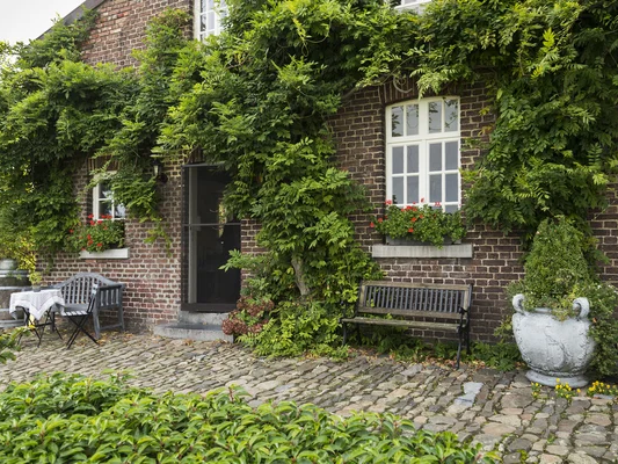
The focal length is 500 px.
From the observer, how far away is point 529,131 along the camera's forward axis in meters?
5.57

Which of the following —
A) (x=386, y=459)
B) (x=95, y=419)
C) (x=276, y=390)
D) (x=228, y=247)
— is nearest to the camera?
(x=386, y=459)

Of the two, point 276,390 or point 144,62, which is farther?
point 144,62

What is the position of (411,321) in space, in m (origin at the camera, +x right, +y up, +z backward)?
(1.21, -1.07, -5.99)

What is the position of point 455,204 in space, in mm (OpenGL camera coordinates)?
(1879, 350, -6465)

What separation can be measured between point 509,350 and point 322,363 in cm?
215

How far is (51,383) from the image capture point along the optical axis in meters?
3.18

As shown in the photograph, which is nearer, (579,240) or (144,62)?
(579,240)

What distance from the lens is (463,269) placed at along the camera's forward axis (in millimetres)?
6274

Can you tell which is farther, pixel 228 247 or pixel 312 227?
pixel 228 247

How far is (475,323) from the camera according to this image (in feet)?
20.3

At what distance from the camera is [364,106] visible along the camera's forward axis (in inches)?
272

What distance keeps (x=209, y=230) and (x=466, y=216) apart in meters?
4.40

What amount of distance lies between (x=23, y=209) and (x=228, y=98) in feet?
15.8

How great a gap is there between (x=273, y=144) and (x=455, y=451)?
519cm

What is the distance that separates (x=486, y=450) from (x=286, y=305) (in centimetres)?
374

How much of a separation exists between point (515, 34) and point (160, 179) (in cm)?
574

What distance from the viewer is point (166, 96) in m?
7.78

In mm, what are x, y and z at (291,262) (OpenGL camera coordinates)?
(-241, -427, -7002)

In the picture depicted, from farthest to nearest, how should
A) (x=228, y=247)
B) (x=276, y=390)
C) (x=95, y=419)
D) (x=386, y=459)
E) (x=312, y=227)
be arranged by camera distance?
(x=228, y=247)
(x=312, y=227)
(x=276, y=390)
(x=95, y=419)
(x=386, y=459)

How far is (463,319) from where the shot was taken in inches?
227

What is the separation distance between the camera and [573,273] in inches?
193

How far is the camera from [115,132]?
8292mm
